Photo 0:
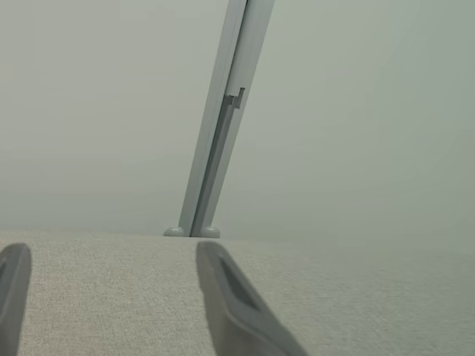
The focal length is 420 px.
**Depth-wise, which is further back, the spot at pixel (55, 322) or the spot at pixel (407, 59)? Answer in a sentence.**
Of the spot at pixel (55, 322) and the spot at pixel (407, 59), the one with the larger depth is the spot at pixel (407, 59).

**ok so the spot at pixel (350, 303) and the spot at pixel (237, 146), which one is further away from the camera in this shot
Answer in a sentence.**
Of the spot at pixel (350, 303) and the spot at pixel (237, 146), the one sitting further away is the spot at pixel (237, 146).

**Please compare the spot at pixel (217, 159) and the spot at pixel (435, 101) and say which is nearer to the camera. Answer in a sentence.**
Weighing the spot at pixel (217, 159) against the spot at pixel (435, 101) for camera distance, the nearer is the spot at pixel (217, 159).

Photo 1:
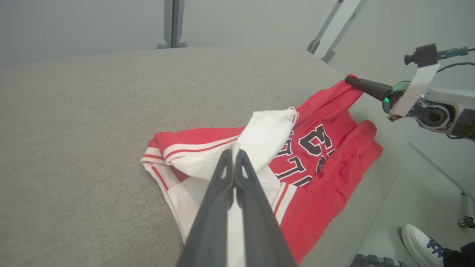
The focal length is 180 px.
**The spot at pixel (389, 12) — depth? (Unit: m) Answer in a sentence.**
The z-distance from the camera to the spot at pixel (389, 12) is 0.879 m.

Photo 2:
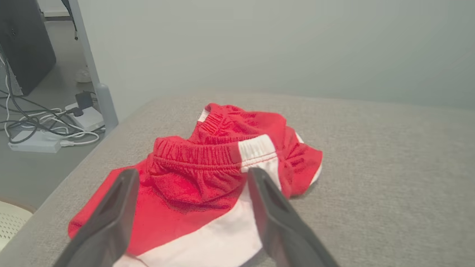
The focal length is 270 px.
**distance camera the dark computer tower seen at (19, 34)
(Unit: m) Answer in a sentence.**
The depth of the dark computer tower seen at (19, 34) is 1.276 m.

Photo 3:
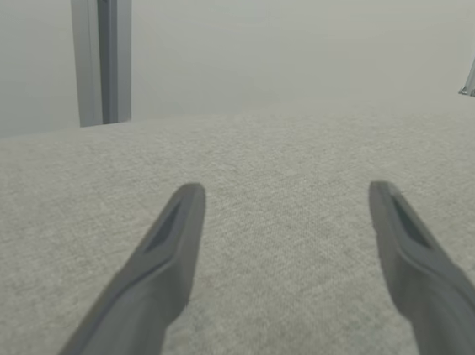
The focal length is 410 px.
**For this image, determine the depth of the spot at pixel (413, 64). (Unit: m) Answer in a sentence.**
By my estimate, the spot at pixel (413, 64) is 0.898 m from the camera.

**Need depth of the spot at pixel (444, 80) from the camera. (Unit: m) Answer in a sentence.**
The spot at pixel (444, 80) lies at roughly 1.008 m from the camera.

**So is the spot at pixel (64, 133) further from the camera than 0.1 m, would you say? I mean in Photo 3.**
Yes.

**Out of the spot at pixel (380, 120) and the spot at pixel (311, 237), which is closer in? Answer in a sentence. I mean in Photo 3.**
Of the spot at pixel (380, 120) and the spot at pixel (311, 237), nearest the camera position is the spot at pixel (311, 237).

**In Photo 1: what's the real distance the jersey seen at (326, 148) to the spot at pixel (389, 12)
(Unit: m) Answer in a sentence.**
The distance separating the jersey seen at (326, 148) and the spot at pixel (389, 12) is roughly 1.095 m.

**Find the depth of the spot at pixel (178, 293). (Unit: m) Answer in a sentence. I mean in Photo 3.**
The spot at pixel (178, 293) is at a depth of 0.081 m.

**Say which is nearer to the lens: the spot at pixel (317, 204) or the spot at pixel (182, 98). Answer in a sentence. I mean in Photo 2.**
Of the spot at pixel (317, 204) and the spot at pixel (182, 98), the camera is closer to the spot at pixel (317, 204).

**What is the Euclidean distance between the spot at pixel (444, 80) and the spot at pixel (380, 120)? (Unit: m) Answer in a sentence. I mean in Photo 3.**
The segment joining the spot at pixel (444, 80) and the spot at pixel (380, 120) has a length of 0.844 m.

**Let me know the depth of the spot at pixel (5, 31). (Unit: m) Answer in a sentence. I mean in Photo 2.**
The camera is separated from the spot at pixel (5, 31) by 1.148 m.

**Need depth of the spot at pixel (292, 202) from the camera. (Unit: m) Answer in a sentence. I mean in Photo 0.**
The spot at pixel (292, 202) has a depth from the camera of 0.859 m.

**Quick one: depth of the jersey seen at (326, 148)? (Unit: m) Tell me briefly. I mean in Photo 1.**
The jersey seen at (326, 148) sits 0.290 m from the camera.

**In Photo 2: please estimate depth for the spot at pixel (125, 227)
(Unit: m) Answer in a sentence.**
The distance between the lens and the spot at pixel (125, 227) is 0.080 m.

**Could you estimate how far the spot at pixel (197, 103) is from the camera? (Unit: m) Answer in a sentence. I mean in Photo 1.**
Looking through the camera, the spot at pixel (197, 103) is about 0.275 m away.

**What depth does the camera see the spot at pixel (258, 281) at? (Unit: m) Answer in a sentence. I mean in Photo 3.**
Looking through the camera, the spot at pixel (258, 281) is about 0.131 m away.

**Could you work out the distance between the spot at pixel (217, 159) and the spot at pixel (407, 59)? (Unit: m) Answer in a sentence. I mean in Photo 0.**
The real-world distance between the spot at pixel (217, 159) and the spot at pixel (407, 59) is approximately 0.366 m.

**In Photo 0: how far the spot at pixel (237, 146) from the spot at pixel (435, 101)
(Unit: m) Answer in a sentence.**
The direct distance between the spot at pixel (237, 146) and the spot at pixel (435, 101) works out to 0.383 m.

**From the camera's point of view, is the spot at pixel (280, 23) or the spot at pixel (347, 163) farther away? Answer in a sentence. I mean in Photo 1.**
Between the spot at pixel (347, 163) and the spot at pixel (280, 23), the object deeper in the scene is the spot at pixel (280, 23).

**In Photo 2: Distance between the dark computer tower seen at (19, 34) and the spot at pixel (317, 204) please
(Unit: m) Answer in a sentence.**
Going straight from the dark computer tower seen at (19, 34) to the spot at pixel (317, 204) covers 1.669 m.

